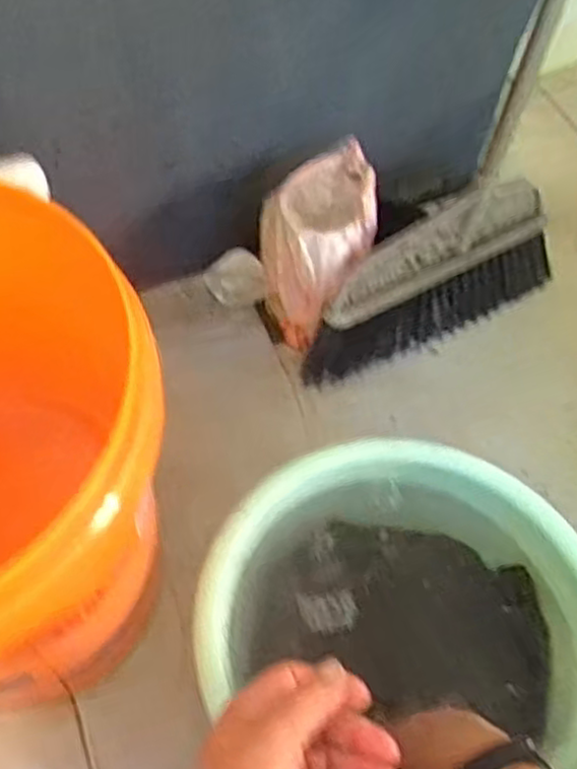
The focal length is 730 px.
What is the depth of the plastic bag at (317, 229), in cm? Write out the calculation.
Opposite edges: (362, 150), (265, 303)
Real size ≈ 18.7 cm
Size in the image = sqrt((362 - 265)^2 + (303 - 150)^2) = 181 px
Depth = focal length * real size / size in the image = 730 * 18.7 / 181 = 75.4 cm
